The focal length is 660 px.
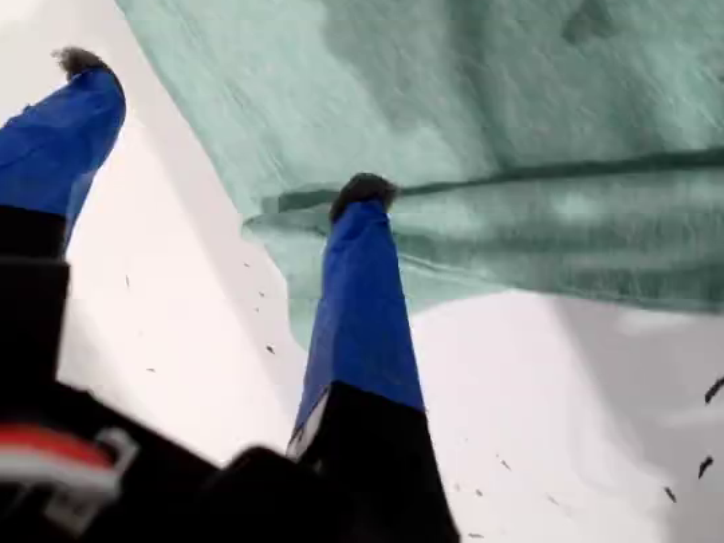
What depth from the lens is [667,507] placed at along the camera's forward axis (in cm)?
25.0

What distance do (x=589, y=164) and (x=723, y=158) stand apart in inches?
1.33

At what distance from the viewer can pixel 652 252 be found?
0.20 meters

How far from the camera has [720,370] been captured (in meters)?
0.21

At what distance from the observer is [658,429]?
0.23 m

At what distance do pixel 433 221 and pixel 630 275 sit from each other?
65mm

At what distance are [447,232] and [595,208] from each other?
0.164 feet

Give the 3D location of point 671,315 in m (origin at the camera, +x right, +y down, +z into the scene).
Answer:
(0.096, 0.014, 0.211)

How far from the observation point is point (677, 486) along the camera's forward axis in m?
0.24

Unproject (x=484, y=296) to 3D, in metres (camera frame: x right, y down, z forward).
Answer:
(0.044, 0.009, 0.241)

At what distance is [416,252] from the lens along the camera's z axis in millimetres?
238

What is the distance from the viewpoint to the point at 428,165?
22.1 cm

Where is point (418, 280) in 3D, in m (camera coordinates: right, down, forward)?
(0.021, 0.003, 0.247)

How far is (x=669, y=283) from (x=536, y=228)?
4.1cm

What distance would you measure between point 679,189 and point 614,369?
0.07 meters

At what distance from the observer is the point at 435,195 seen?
22.5cm

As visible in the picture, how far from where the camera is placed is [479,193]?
0.22 m

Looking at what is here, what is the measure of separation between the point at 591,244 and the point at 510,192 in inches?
1.16
